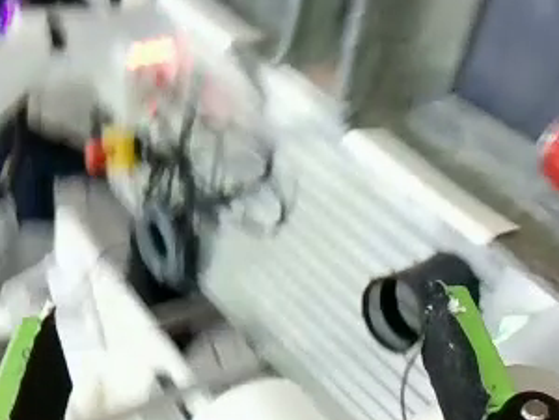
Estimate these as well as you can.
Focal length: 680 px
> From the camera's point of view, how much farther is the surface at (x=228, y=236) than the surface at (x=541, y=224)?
22.9 inches
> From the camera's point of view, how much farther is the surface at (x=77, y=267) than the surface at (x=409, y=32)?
29.5 inches
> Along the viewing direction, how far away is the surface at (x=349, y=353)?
33.6 inches
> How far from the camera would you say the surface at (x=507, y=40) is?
18.0 inches
